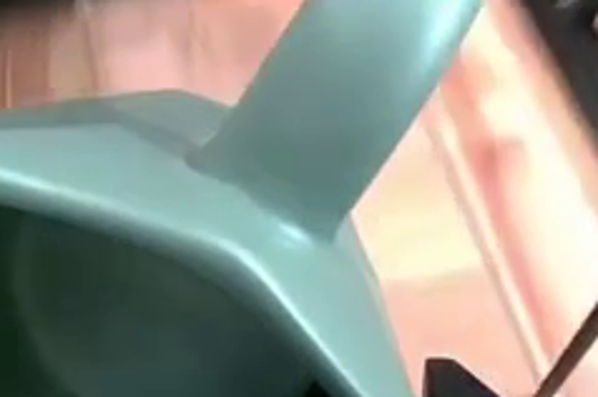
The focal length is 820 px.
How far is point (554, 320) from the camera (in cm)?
42.1
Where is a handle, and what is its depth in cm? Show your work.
Location: (363, 18)
Edges: (291, 21), (419, 110)
Size in the image = √((419 - 291)² + (110 - 21)²) = 156 px
Actual size ≈ 1.8 cm
Depth = focal length · actual size / size in the image = 820 · 1.8 / 156 = 9.5 cm
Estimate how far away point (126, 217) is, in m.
0.070
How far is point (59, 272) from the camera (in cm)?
13.5
